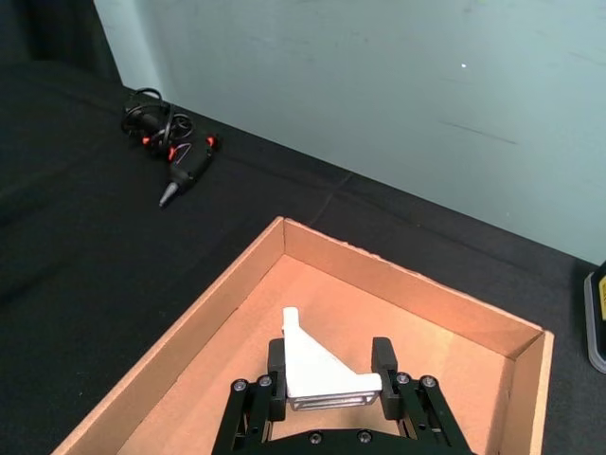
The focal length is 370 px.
What is the distance between the camera and the pale silver metal angle iron at (308, 355)? I need it in m.
I'd say 0.149 metres.
How far does the spot at pixel (419, 345) sit from the pale silver metal angle iron at (308, 355)? I need it in m.
They're about 0.142 metres apart.
I want to know how far the spot at pixel (419, 345) is from the camera. I need it in m.
Approximately 0.262 metres.
Estimate the distance between the camera and the spot at pixel (421, 79). I need it in m.
It's roughly 0.579 metres from the lens.
I wonder if the spot at pixel (185, 300) is further away from the camera than the spot at pixel (527, 396).
Yep
Judging by depth only, is the spot at pixel (32, 122) nearer to the viewer than the spot at pixel (95, 22)?
Yep
